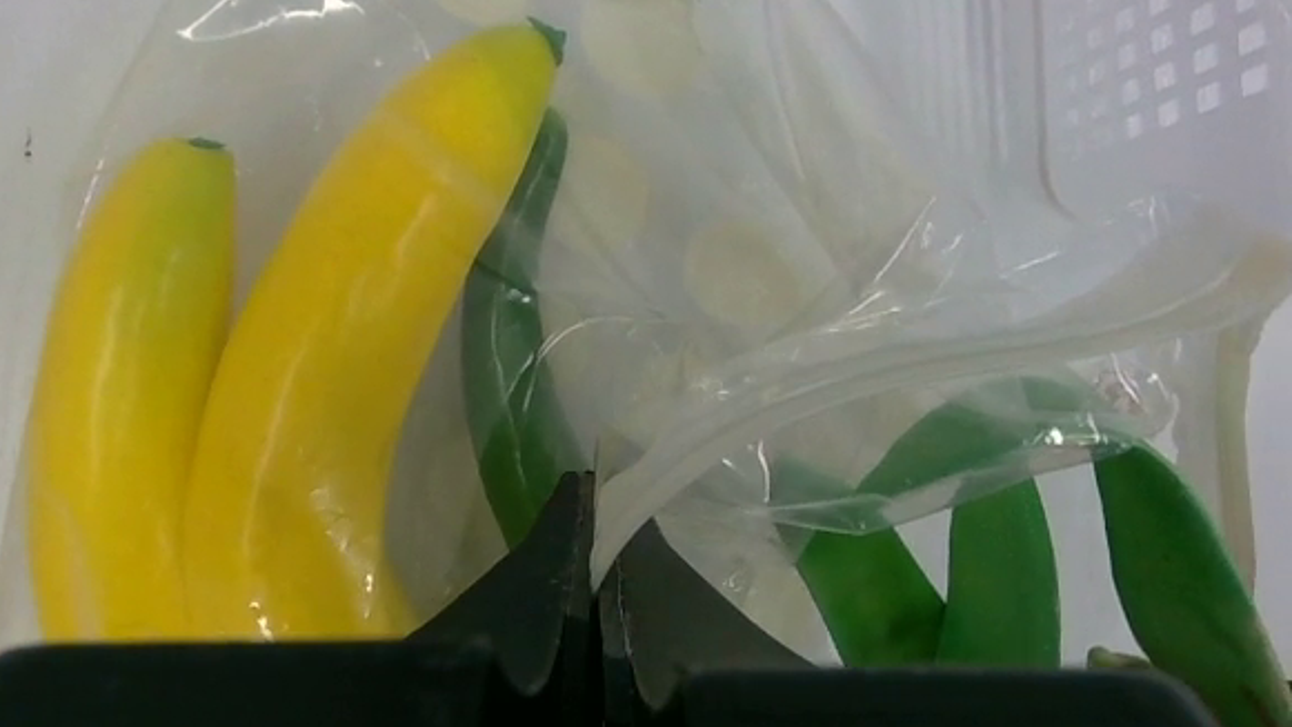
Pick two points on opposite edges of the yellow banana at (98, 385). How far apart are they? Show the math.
True span ≈ 3.1 cm
Endpoints: (39, 378), (204, 400)
Span in pixels = √((204 − 39)² + (400 − 378)²) = 166 px
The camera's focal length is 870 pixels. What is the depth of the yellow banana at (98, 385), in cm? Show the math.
Distance = focal length × true span ÷ span in pixels = 870 × 3.1 ÷ 166 = 16.2 cm
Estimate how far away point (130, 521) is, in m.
0.158
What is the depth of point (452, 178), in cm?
17.1
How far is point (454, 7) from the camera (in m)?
0.238
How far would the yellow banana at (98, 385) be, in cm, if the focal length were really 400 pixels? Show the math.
Distance = focal length × true span ÷ span in pixels = 400 × 3.1 ÷ 166 = 7.5 cm
